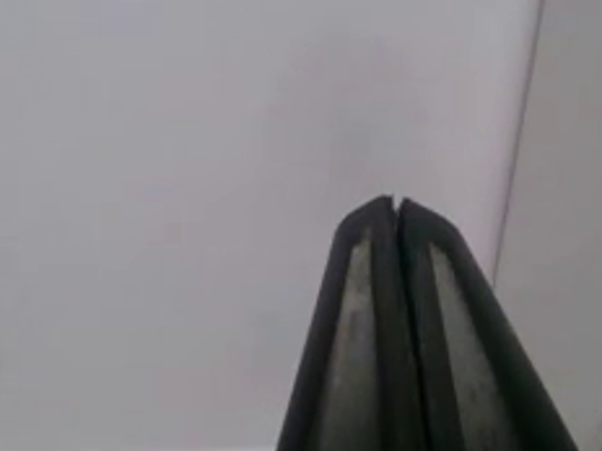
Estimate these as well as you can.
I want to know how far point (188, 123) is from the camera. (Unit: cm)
It's 59.3 centimetres away.
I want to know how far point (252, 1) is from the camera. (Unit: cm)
It's 54.2 centimetres away.
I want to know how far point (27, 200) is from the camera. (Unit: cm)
It's 62.7 centimetres away.
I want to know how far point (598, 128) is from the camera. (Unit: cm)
It's 44.8 centimetres away.
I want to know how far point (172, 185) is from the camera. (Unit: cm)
It's 62.5 centimetres away.
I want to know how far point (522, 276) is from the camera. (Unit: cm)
It's 60.6 centimetres away.
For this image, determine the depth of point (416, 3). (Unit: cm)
It's roughly 54.7 centimetres from the lens.
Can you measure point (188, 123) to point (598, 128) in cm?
The distance is about 27.8 centimetres.
